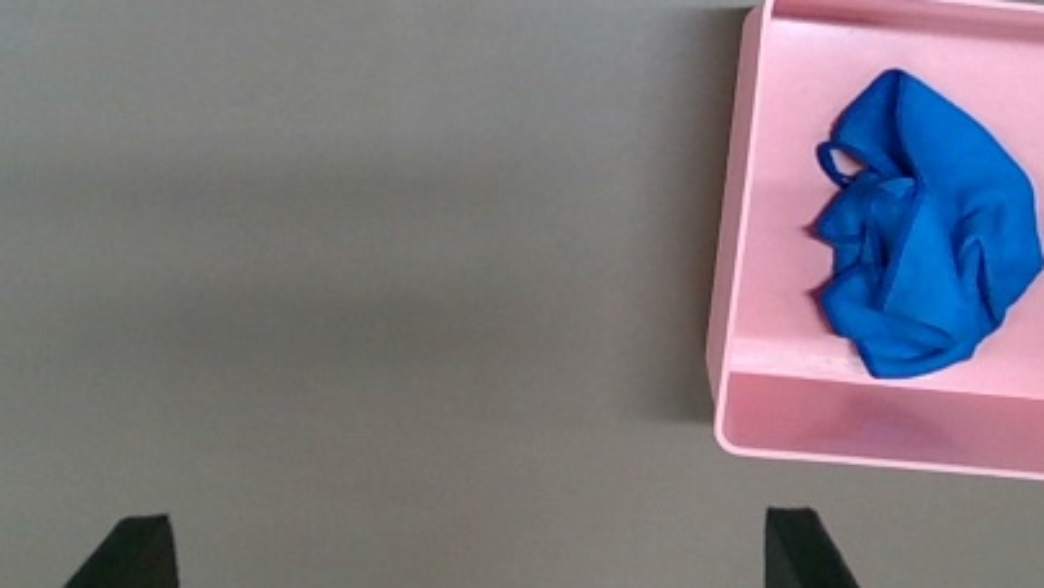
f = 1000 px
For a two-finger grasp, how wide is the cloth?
0.146 m

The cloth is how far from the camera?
0.550 m

